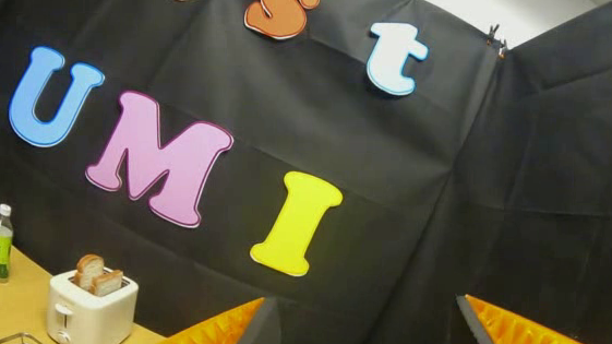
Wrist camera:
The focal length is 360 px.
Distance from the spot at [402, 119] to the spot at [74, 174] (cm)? Roughly 97.2 centimeters.
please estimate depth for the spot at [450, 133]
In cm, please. The spot at [450, 133] sits about 103.4 centimeters away.
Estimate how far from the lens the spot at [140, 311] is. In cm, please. 83.9 centimeters or so.
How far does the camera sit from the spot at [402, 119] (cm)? Around 101.1 centimeters.
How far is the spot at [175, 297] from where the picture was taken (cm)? I'd estimate 86.1 centimeters.
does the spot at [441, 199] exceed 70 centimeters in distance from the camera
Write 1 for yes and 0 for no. 1
